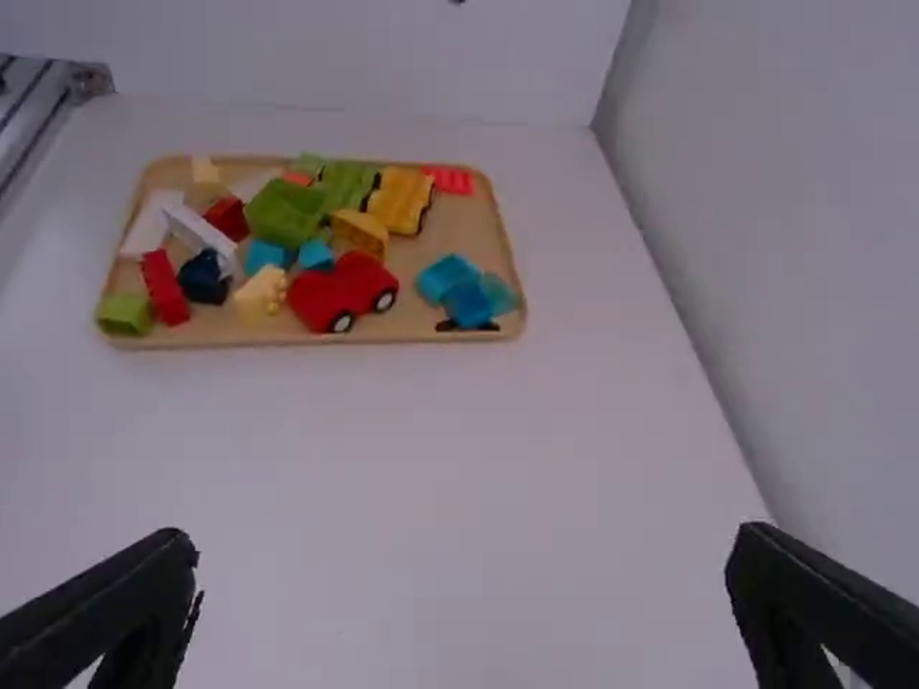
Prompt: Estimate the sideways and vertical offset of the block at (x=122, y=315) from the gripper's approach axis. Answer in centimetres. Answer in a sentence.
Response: The sideways and vertical offset from the gripper's axis to the block at (x=122, y=315) is 27.3cm to the left and 9.6cm down.

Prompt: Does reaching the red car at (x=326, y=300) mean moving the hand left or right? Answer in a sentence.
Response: To line up with the red car at (x=326, y=300), the gripper must shift left.

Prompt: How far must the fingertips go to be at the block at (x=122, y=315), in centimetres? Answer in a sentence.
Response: The block at (x=122, y=315) sits 44.9cm from the gripper's fingertips.

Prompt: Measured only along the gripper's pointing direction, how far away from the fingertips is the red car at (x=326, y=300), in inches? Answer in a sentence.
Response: Only counting the approach direction, the red car at (x=326, y=300) is forward of the fingertip plane by 15.3in.

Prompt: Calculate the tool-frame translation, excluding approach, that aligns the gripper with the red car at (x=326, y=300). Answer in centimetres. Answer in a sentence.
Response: The in-plane displacement from the gripper axis to the red car at (x=326, y=300) amounts to 11.9cm to the left and 10.1cm down.

